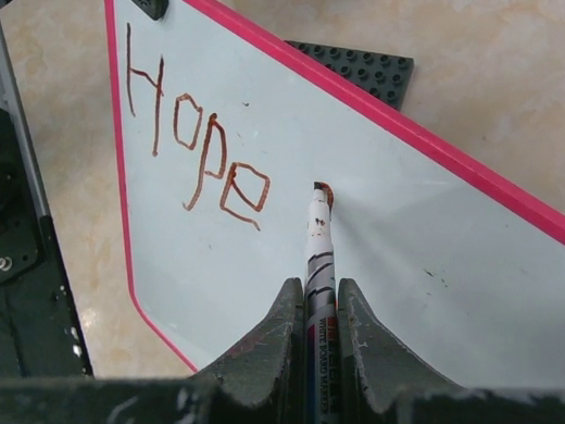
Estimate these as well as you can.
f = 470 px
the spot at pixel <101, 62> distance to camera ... 542 millimeters.
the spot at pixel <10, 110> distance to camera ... 568 millimeters.
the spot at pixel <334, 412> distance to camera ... 95 millimeters.
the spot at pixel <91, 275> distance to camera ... 470 millimeters.
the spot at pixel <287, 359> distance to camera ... 83 millimeters.
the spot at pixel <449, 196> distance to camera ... 145 millimeters.
